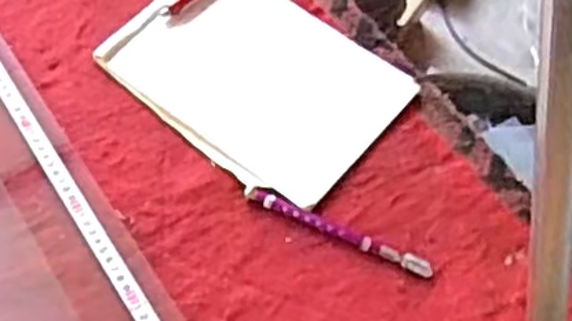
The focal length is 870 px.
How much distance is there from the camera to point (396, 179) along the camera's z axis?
0.797m

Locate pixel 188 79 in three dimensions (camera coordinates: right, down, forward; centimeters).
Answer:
(-9.5, -7.8, 83.4)

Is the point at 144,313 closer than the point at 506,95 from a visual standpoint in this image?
Yes

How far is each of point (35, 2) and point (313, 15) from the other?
0.940 feet

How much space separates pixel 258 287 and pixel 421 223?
0.155 m

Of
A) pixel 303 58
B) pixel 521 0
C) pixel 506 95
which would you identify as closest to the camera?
pixel 303 58

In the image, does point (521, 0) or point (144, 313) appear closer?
point (144, 313)

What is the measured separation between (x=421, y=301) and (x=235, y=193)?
18.2cm

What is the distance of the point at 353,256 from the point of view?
2.466 ft

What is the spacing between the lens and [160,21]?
866 millimetres

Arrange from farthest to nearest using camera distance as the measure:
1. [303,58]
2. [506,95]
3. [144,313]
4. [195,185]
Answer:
[506,95] → [303,58] → [195,185] → [144,313]

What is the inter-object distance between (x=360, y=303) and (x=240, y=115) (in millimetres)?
211

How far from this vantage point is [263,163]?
79.1cm

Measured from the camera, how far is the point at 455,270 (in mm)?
750

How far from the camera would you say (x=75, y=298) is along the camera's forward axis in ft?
2.323

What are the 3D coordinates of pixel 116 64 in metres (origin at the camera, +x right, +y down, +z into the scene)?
(-0.164, -0.094, 0.831)

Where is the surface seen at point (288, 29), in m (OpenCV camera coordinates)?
(0.002, -0.130, 0.872)

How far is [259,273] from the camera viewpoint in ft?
2.424

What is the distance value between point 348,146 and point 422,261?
127 millimetres

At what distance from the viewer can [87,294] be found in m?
0.709

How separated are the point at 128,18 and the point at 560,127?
543 millimetres

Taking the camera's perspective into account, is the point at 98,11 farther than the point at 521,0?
No

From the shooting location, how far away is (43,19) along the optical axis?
869 millimetres
